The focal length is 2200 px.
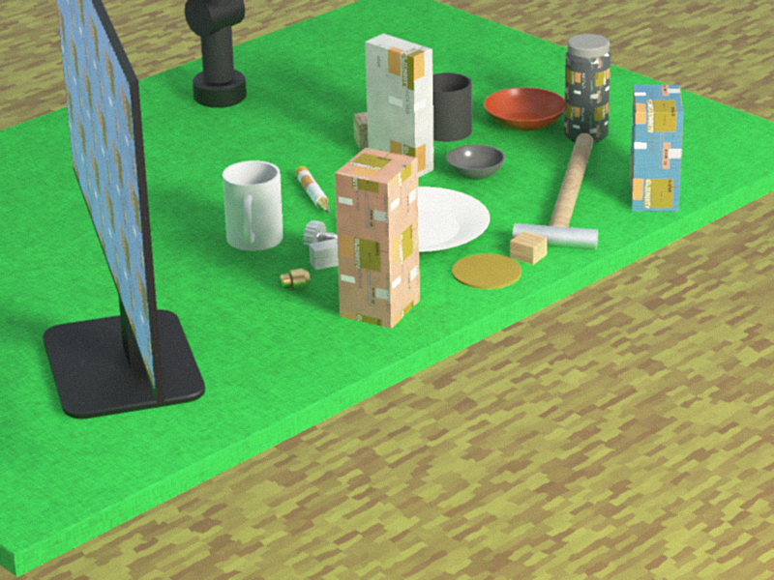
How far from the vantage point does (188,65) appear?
3482 millimetres

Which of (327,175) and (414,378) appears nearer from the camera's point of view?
(327,175)

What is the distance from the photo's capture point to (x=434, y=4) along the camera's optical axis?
369.0 cm

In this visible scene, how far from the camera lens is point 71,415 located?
2.560 m

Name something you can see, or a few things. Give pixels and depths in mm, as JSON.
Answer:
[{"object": "bolt", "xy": [316, 233], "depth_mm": 2904}, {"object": "mug", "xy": [253, 205], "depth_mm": 2890}]

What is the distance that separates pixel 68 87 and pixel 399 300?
495 mm

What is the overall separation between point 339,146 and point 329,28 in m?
0.458

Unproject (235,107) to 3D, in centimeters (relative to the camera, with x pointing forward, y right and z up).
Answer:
(333.3, -23.0, 27.6)

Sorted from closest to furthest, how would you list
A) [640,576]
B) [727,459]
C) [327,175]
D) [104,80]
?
[104,80] → [327,175] → [640,576] → [727,459]

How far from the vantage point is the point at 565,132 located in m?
3.204

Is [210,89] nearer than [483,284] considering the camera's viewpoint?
No

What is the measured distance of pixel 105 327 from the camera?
273.0 cm

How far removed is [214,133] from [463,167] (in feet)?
1.346

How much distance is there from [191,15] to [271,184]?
0.502 metres

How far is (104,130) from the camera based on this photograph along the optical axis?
2442 mm

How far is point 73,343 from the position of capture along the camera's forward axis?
2.696 m

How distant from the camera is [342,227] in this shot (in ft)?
8.846

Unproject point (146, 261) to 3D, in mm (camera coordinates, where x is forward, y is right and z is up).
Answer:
(2267, -248, 29)
